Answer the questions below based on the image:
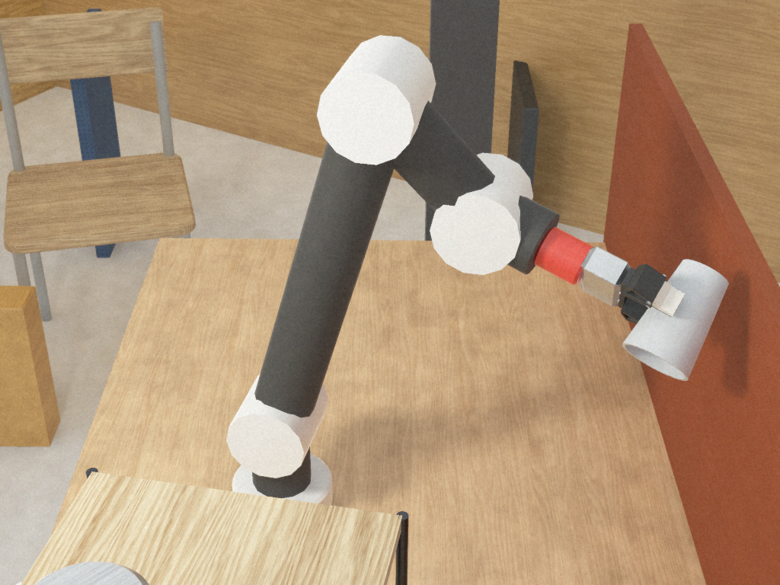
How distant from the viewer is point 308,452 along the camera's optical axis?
4.393ft

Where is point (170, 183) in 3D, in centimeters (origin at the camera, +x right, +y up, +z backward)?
(-55.1, 27.2, -288.8)

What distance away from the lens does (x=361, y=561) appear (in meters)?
0.733

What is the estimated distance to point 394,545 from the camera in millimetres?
745

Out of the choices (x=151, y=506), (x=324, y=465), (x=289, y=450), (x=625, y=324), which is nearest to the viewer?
(x=151, y=506)

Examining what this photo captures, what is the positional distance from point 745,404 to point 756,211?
2.310 metres

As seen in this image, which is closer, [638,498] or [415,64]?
[415,64]

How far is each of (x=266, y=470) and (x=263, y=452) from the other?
26 millimetres

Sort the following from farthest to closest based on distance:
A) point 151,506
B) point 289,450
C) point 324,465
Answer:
point 324,465 → point 289,450 → point 151,506

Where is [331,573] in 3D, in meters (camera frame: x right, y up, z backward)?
(-0.037, -0.177, -0.724)

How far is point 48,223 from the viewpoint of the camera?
8.893ft

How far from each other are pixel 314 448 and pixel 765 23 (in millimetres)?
2129

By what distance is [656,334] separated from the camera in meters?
1.097

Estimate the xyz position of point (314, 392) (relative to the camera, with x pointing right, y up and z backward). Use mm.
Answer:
(-84, -110, -1271)

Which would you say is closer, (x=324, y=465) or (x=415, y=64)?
(x=415, y=64)

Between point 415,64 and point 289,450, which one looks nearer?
point 415,64

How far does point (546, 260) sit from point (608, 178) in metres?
2.444

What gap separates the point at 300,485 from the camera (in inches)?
52.94

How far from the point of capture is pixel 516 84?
3419 millimetres

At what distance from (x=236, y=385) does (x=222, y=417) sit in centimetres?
7.1

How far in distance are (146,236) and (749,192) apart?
1715 millimetres

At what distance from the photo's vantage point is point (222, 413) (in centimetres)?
153.2

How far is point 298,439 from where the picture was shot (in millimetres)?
1266
